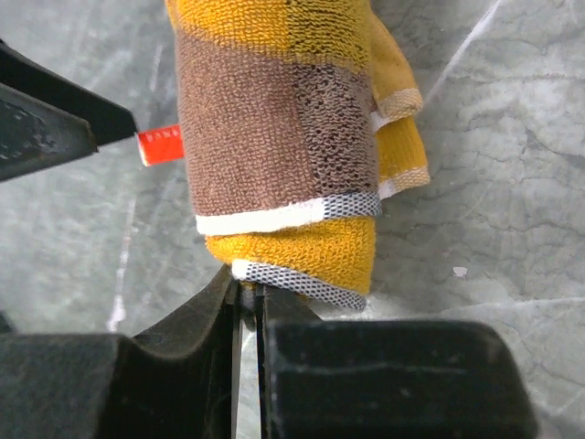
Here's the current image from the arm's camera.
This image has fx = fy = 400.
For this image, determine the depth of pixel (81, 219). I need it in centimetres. 31.9 centimetres
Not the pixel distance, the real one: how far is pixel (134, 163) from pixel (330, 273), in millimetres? 204 millimetres
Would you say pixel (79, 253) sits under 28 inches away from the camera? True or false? true
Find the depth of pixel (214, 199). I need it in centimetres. 11.8 centimetres
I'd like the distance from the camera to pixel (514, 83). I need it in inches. 5.1 inches
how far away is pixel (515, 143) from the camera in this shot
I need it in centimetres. 13.0 centimetres
